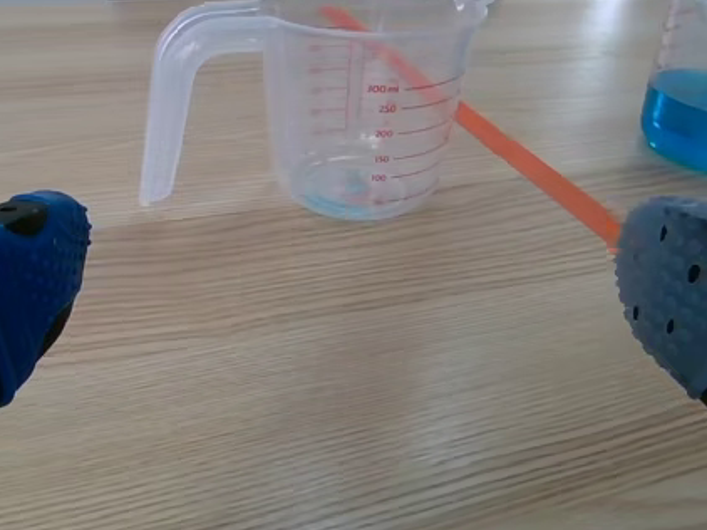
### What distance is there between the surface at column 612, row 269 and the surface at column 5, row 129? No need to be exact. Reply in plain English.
As the crow flies, the surface at column 612, row 269 to the surface at column 5, row 129 is 311 mm.

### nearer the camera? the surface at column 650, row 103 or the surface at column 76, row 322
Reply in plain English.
Comparing the surface at column 650, row 103 and the surface at column 76, row 322, the smaller distance from the camera belongs to the surface at column 76, row 322.

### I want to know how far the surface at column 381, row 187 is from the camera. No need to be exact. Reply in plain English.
The camera is separated from the surface at column 381, row 187 by 276 mm.

